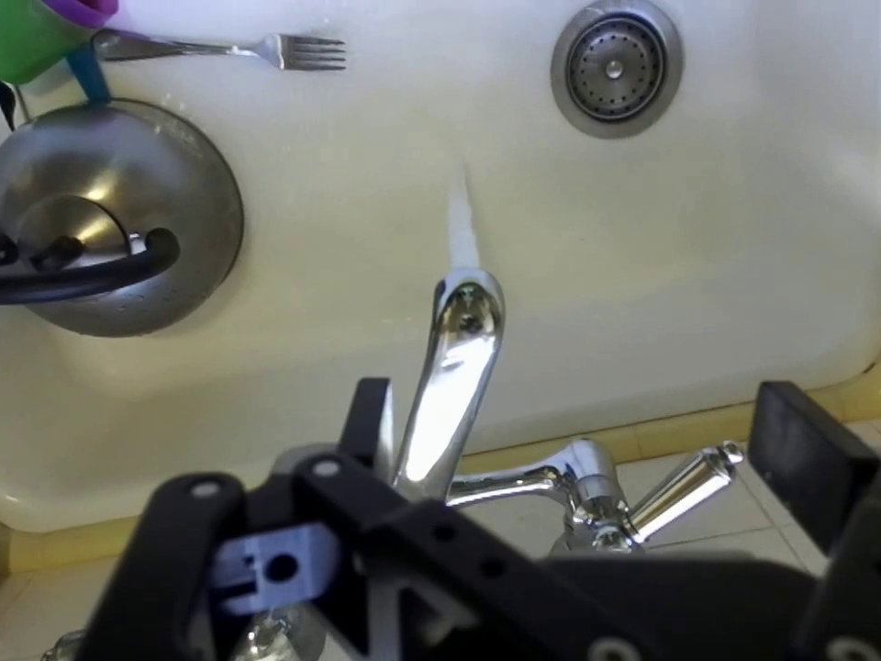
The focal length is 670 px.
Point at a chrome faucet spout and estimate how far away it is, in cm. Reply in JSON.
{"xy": [467, 301], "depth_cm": 25.5}
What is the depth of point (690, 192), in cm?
61.0
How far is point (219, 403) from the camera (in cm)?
63.3
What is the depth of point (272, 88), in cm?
57.2
